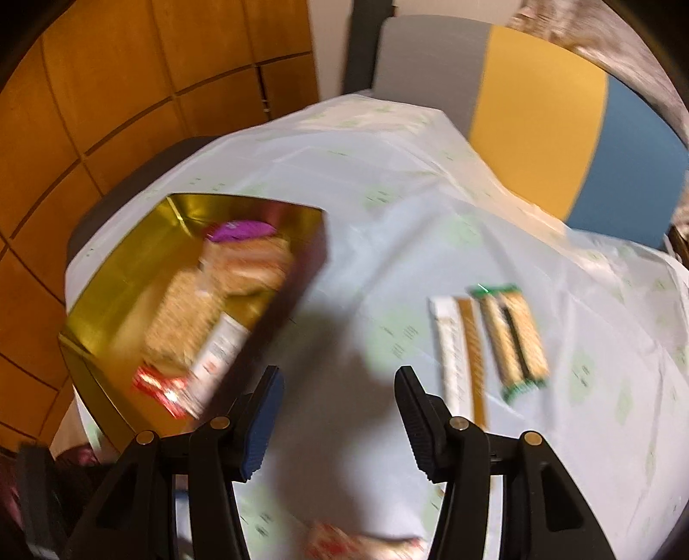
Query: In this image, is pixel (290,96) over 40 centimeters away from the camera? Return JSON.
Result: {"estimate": true}
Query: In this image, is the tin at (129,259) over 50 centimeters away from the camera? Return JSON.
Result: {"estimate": false}
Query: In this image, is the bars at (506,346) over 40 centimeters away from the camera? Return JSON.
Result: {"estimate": false}
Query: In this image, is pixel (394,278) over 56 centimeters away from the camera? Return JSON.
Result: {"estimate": false}
